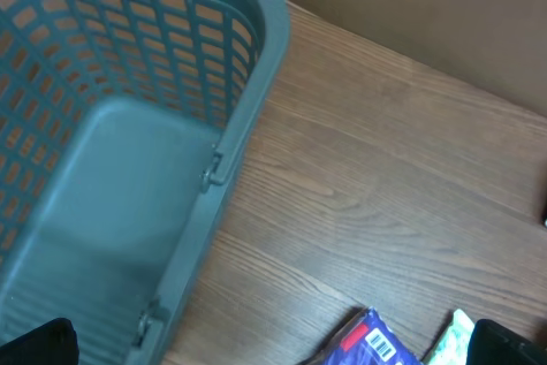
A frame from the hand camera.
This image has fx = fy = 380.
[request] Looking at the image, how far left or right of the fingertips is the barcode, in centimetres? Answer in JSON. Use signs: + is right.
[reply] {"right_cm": 12.5}
